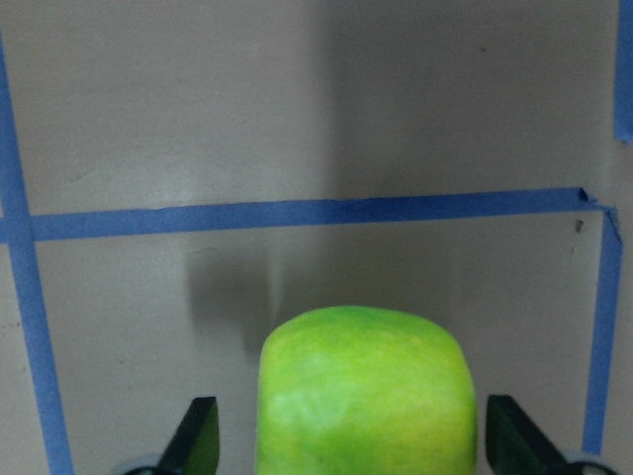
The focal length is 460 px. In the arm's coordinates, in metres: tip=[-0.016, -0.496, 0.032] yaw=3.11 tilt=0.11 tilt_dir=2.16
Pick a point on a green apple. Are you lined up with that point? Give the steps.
Green apple: pixel (368, 393)
Where the gripper would land: (342, 358)
Offset right in the image ≈ -0.001 m
Offset up in the image ≈ 0.021 m (measured in the arm's xy plane; from this camera angle, the point appears below the landing spot)
Image right, in the arm's axes = (cos(yaw), sin(yaw)) = (cos(3.11), sin(3.11)) = (-1.000, 0.032)
Image up, in the arm's axes = (-sin(yaw), cos(yaw)) = (-0.032, -1.000)
Move = offset right × image right + offset up × image up = -0.001 × (-1.000, 0.032) + 0.021 × (-0.032, -1.000) = (0.000, -0.021) m
Goal = tip + move = (-0.016, -0.496) + (0.000, -0.021) = (-0.016, -0.517) m
Length of the move = √(0.000² + (-0.021)²) = 0.021 m
Lined up (within 0.02 m)? 0.021 ≥ 0.02, so no
